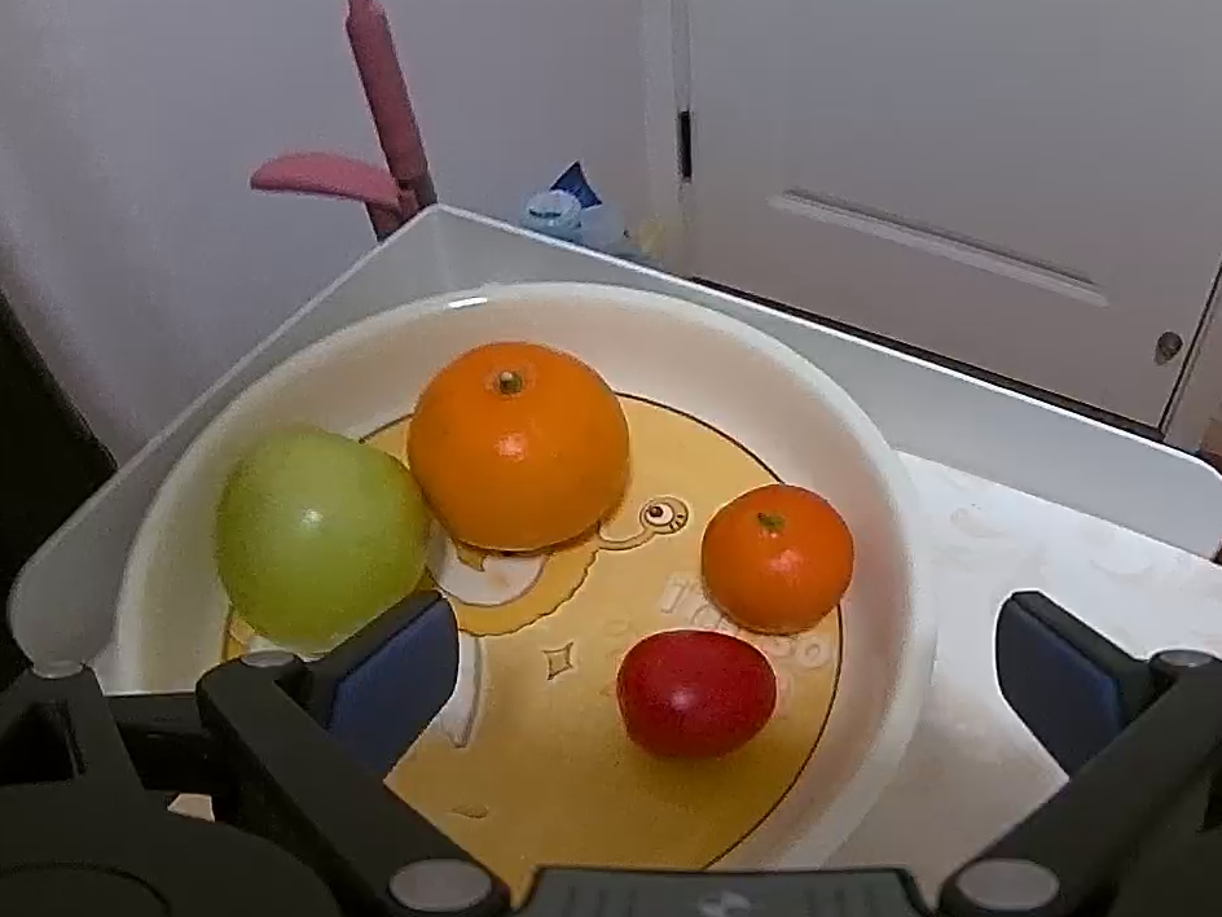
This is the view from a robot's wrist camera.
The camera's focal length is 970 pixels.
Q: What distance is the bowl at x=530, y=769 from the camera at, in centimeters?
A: In camera coordinates, the bowl at x=530, y=769 has a depth of 21.2 centimeters.
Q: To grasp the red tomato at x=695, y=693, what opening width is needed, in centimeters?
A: For the red tomato at x=695, y=693, the width is 3.5 centimeters.
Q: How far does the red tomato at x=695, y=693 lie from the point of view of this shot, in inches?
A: The red tomato at x=695, y=693 is at a depth of 7.9 inches.
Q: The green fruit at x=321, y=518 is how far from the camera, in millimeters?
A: The green fruit at x=321, y=518 is at a depth of 205 millimeters.
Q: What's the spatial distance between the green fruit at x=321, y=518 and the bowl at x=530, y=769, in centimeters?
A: The 3D distance between the green fruit at x=321, y=518 and the bowl at x=530, y=769 comes to 7.6 centimeters.
